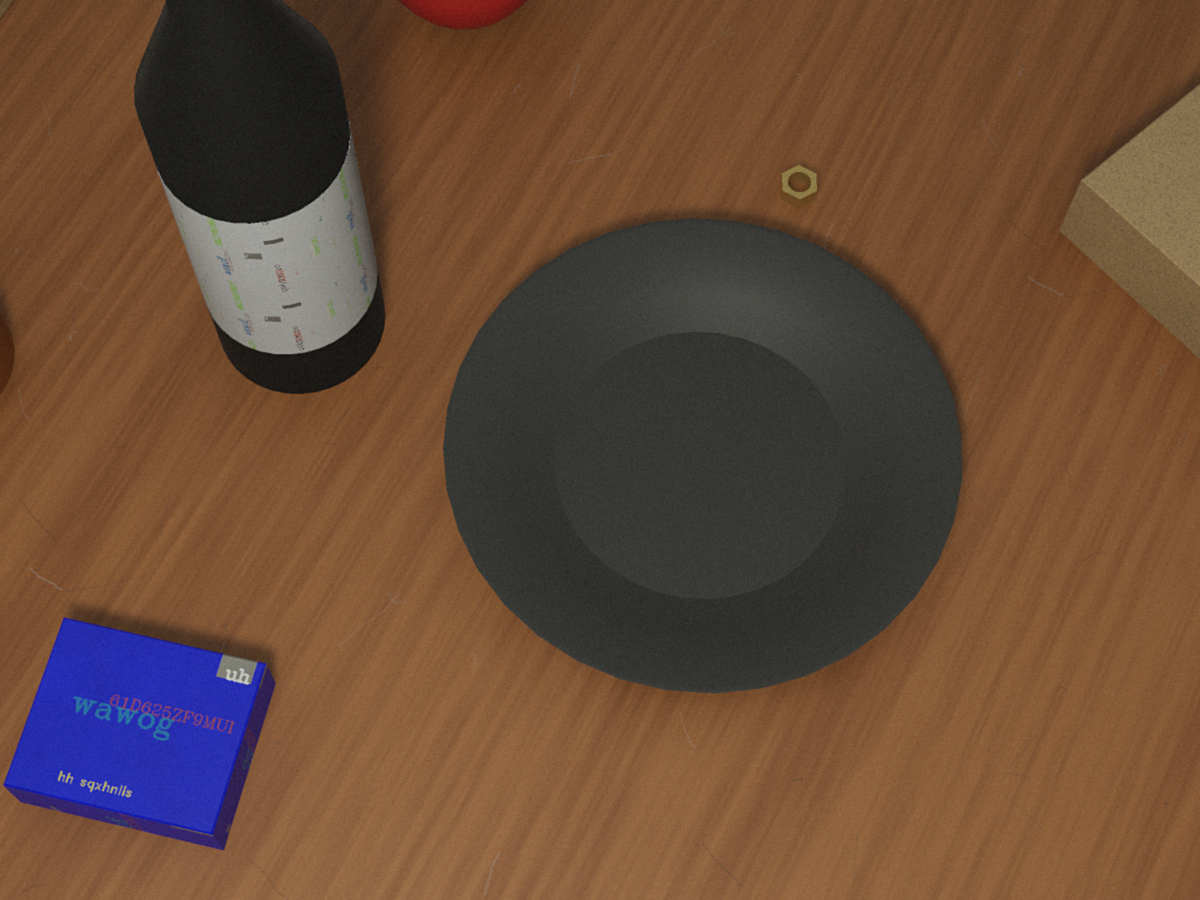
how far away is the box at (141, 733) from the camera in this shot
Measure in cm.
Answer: approximately 80.4 centimetres
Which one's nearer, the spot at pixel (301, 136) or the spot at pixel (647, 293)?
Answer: the spot at pixel (301, 136)
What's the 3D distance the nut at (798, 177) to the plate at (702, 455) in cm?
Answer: approximately 15.0 centimetres
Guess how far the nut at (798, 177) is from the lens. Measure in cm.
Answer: approximately 94.0 centimetres
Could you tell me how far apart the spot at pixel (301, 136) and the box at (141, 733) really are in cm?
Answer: approximately 25.1 centimetres
